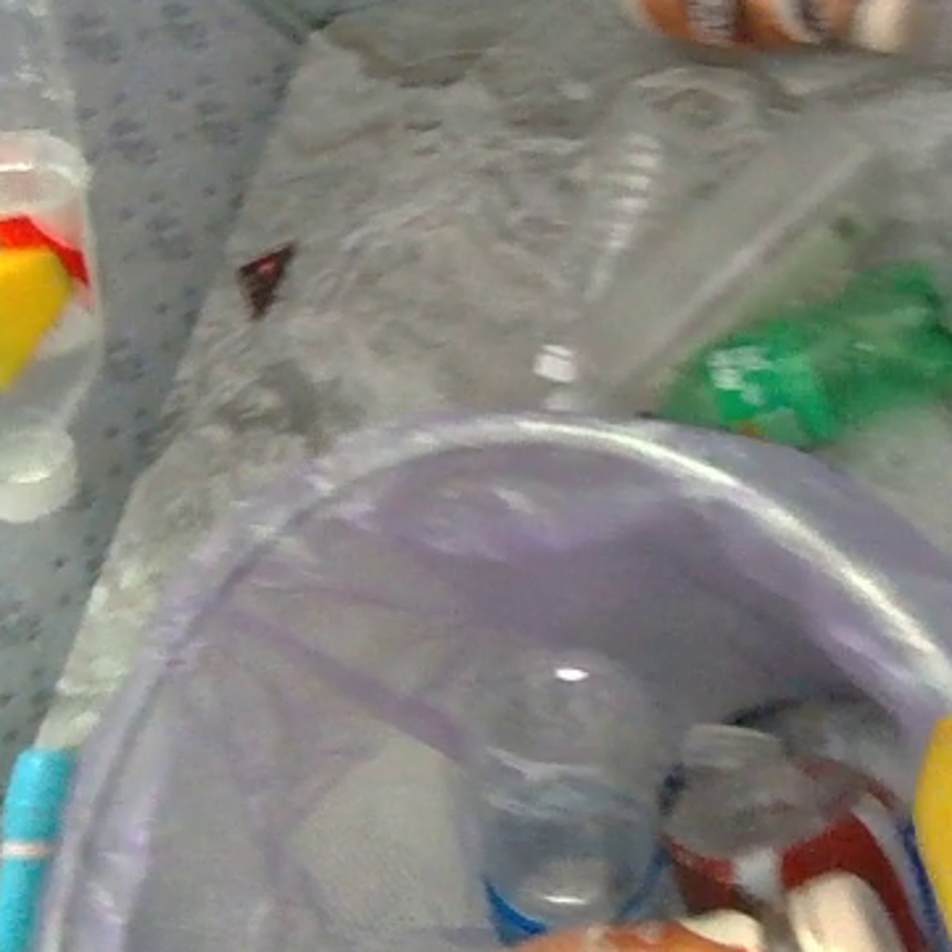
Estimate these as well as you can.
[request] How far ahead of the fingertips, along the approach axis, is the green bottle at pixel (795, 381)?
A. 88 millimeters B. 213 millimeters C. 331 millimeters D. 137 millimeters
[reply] C. 331 millimeters
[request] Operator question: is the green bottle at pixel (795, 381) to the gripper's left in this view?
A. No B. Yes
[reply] A. No
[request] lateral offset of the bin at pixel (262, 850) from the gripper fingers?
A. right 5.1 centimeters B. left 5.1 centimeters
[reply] B. left 5.1 centimeters
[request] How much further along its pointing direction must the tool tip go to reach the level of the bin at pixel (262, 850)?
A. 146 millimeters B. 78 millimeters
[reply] A. 146 millimeters
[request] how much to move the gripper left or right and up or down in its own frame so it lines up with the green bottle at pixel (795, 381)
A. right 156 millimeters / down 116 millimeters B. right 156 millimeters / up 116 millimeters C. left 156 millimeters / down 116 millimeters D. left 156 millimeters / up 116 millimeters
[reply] A. right 156 millimeters / down 116 millimeters
